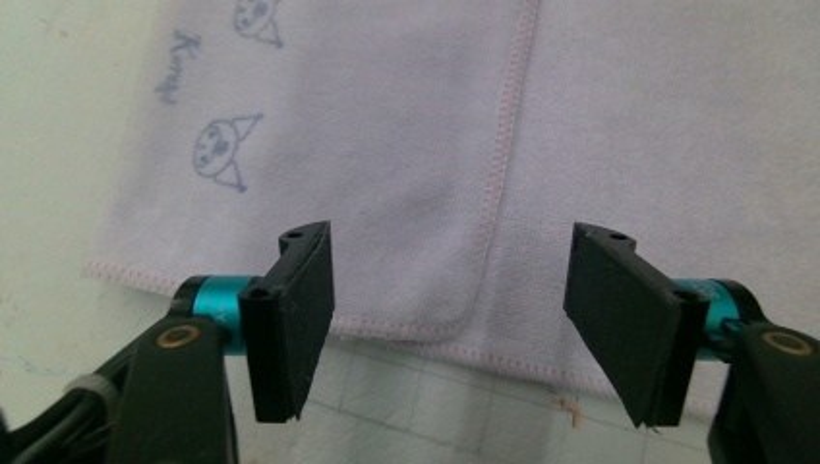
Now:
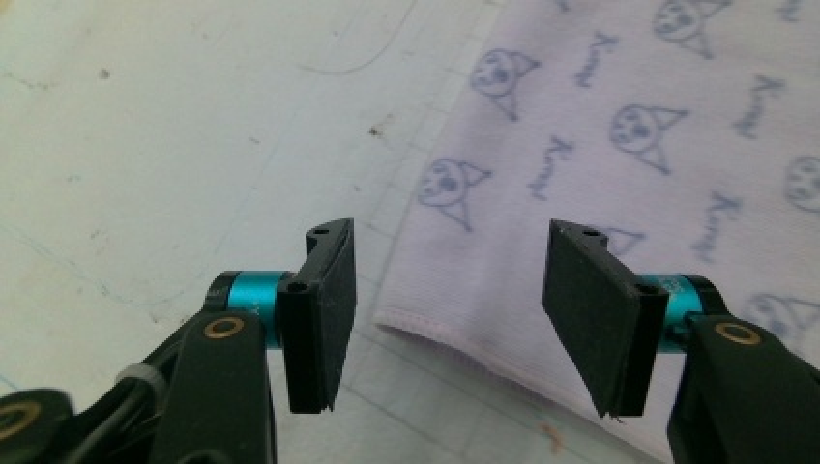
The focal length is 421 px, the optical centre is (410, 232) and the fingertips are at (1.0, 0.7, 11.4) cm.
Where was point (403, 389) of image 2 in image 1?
[383, 389]
